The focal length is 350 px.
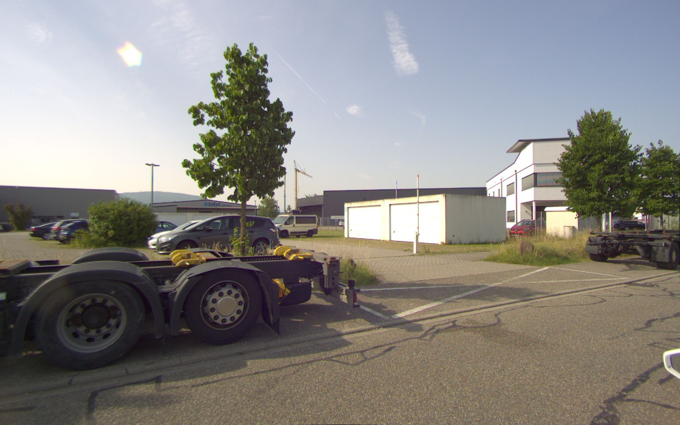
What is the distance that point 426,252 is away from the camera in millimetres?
14864

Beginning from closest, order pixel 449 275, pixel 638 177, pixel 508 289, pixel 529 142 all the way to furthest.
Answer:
1. pixel 508 289
2. pixel 449 275
3. pixel 638 177
4. pixel 529 142

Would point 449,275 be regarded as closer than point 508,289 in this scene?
No

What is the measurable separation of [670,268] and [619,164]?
5305mm

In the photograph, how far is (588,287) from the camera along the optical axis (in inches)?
327

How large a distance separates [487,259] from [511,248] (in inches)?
35.8

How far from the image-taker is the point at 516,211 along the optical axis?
46.8m

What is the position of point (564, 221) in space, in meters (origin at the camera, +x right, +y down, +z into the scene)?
(15.75, 0.45, 24.72)

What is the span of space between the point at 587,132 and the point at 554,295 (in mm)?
11450

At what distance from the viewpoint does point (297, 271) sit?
5.60 metres

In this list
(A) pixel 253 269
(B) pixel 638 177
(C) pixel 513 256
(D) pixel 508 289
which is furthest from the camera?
(B) pixel 638 177

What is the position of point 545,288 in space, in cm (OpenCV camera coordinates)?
(464, 161, 797)

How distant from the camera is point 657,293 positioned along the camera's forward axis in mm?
7480

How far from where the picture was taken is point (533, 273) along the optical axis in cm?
999

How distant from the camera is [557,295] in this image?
24.2 ft

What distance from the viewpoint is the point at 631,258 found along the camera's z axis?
13.7 metres

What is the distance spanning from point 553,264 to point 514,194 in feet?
130

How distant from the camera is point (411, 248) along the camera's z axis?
15533 millimetres

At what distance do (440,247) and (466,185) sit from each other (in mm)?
64887

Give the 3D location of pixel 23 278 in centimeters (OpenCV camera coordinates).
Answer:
(-359, 69, 393)

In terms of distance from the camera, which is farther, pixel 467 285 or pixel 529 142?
pixel 529 142

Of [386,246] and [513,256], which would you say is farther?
[386,246]

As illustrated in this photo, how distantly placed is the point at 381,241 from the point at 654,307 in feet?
53.8
